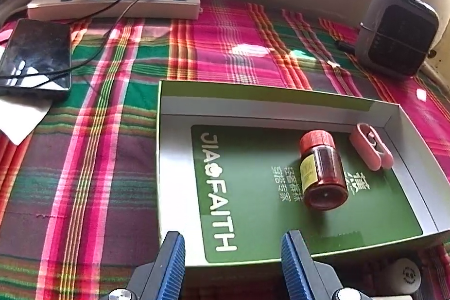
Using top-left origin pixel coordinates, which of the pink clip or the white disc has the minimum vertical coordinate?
the pink clip
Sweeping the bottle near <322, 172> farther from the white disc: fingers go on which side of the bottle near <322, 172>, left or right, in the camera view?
right
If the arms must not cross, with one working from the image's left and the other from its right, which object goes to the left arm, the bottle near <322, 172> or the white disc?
the bottle
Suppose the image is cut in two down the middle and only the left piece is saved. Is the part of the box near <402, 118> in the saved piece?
no
